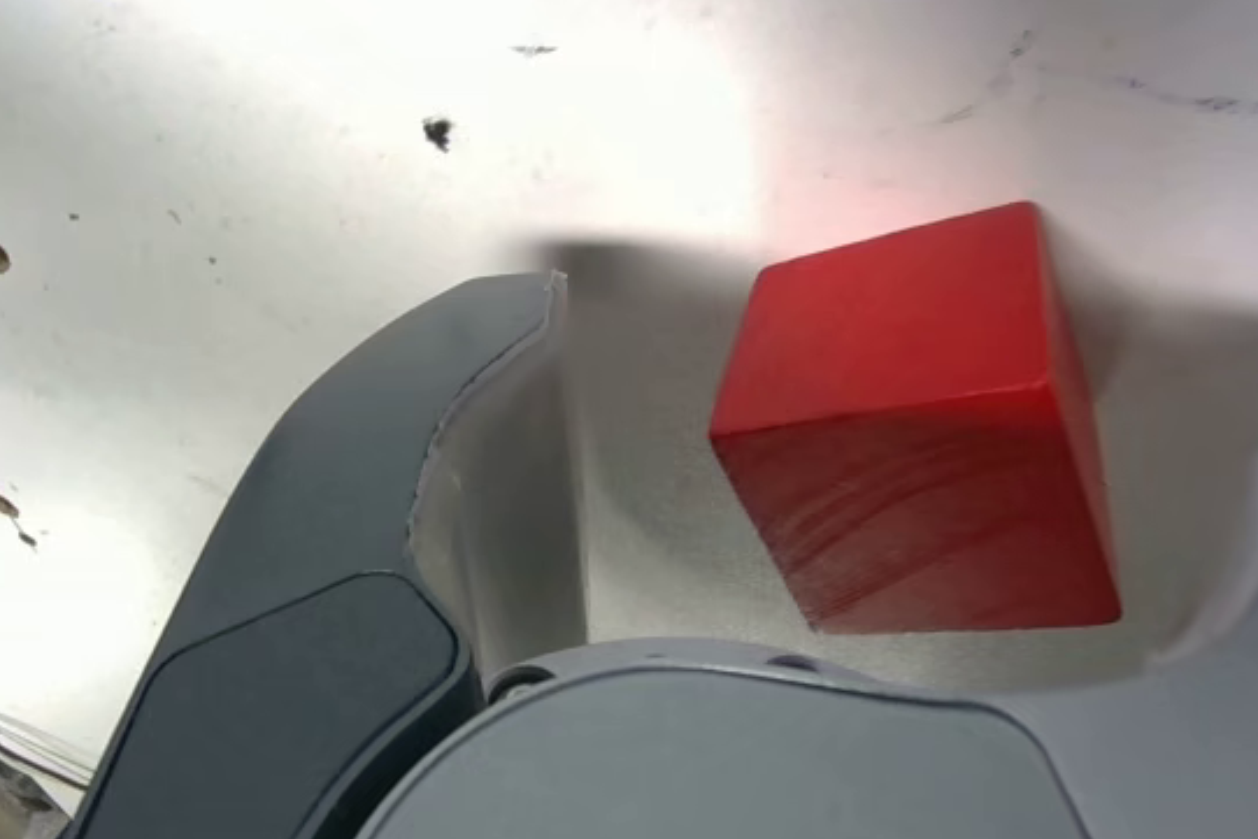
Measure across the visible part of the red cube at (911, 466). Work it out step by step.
Physical size ≈ 5.3 cm
Edge pixels: (859, 246), (950, 628)
Size in the image = √((950 - 859)² + (628 - 246)²) = 393 px
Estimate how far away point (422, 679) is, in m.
0.067
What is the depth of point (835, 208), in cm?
13.2
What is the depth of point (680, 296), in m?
0.151
